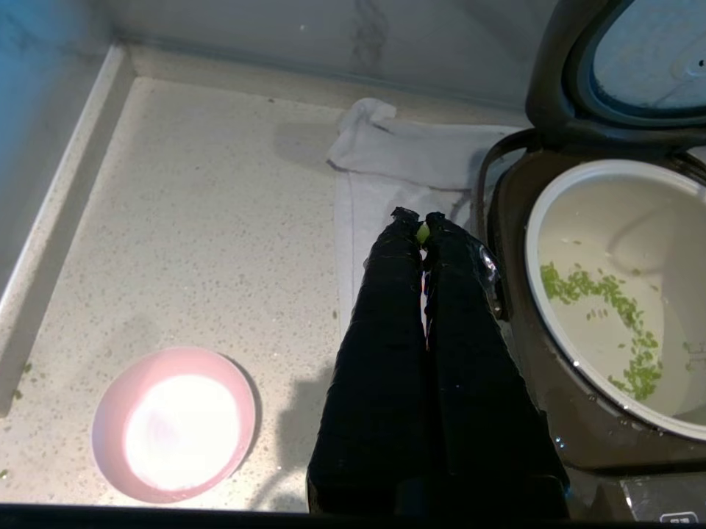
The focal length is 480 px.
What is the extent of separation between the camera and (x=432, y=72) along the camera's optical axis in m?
0.603

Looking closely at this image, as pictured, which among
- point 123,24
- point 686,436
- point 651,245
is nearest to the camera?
point 686,436

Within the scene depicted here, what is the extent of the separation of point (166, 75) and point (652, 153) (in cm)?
55.2

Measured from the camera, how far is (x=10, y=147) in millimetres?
394

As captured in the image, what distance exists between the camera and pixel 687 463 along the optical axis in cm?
28.5

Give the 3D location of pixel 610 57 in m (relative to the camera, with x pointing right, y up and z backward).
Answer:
(0.175, 0.141, -0.321)

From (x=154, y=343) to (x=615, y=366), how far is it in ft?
1.410

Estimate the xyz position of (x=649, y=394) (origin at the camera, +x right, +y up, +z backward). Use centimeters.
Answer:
(26.9, -11.9, -42.3)

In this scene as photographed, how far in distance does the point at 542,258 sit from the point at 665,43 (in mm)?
219

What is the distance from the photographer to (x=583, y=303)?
466 mm

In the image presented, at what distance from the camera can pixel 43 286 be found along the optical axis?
1.449 ft

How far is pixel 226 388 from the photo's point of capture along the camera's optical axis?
43.9cm

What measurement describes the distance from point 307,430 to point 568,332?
0.864 ft

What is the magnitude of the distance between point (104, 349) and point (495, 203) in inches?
14.42

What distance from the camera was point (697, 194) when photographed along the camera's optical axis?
408 millimetres

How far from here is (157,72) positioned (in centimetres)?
60.5

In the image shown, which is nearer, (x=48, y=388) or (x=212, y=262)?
(x=48, y=388)

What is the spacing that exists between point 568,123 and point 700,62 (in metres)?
0.092

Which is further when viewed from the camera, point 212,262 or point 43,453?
point 212,262

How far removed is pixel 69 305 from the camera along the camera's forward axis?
453mm

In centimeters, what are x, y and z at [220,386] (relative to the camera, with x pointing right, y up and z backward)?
(-12.0, -11.2, -44.0)

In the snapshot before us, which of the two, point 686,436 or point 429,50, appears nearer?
point 686,436

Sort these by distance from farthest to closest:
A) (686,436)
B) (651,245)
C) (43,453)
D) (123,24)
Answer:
(123,24), (651,245), (43,453), (686,436)
